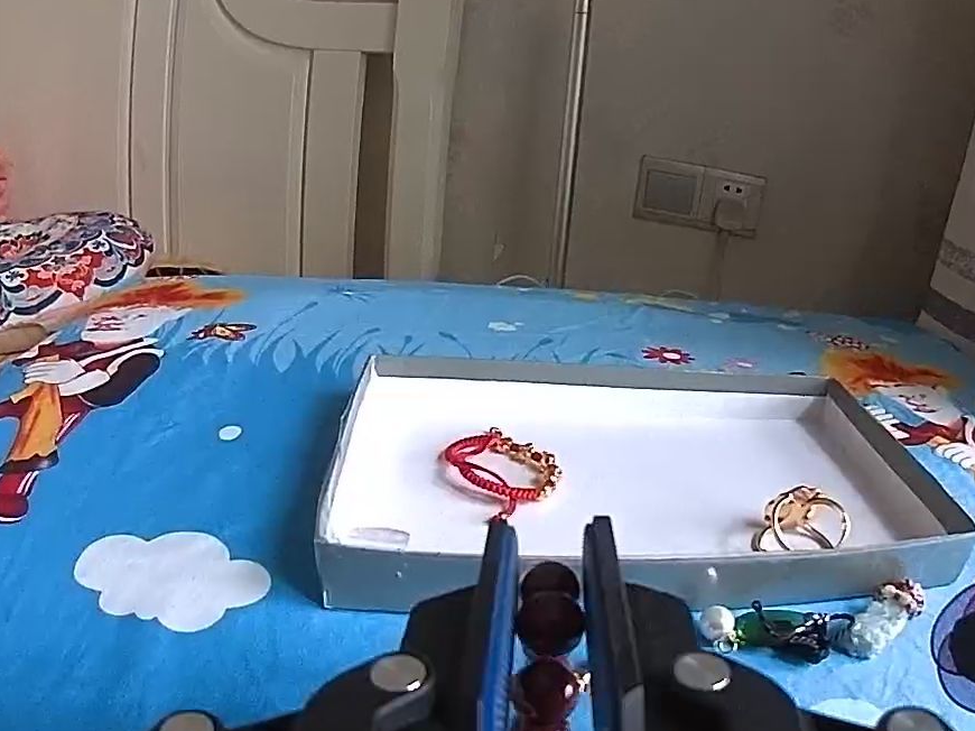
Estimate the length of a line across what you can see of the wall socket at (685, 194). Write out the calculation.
Physical span ≈ 17.6 cm
Edges: (636, 185), (760, 208)
Apparent span = √((760 − 636)² + (208 − 185)²) = 126 px
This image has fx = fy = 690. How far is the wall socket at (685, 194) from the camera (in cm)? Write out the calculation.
Depth = focal length × physical span / apparent span = 690 × 17.6 / 126 = 96.4 cm
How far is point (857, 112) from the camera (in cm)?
85.0
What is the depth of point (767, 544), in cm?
30.6
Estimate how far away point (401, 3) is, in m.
0.781
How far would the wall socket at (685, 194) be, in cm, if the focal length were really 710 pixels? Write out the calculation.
Depth = focal length × physical span / apparent span = 710 × 17.6 / 126 = 99.2 cm
